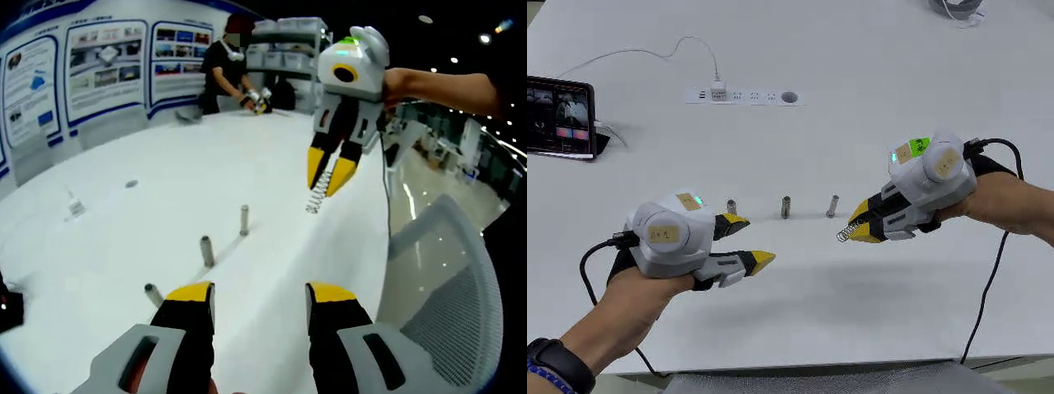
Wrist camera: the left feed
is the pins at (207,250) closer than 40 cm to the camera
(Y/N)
Y.
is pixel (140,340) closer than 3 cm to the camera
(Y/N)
N.
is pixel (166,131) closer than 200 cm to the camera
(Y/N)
Y.
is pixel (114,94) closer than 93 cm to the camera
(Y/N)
N.
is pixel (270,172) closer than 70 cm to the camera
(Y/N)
Y.
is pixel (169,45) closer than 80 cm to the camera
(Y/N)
N.
